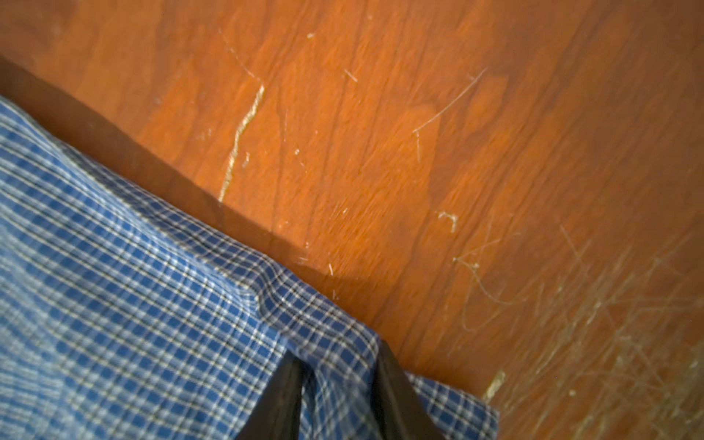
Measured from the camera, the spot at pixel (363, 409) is 0.07 metres away.
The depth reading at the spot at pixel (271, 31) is 0.10 metres.
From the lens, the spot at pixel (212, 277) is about 0.09 metres away.
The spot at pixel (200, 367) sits 0.09 metres from the camera.
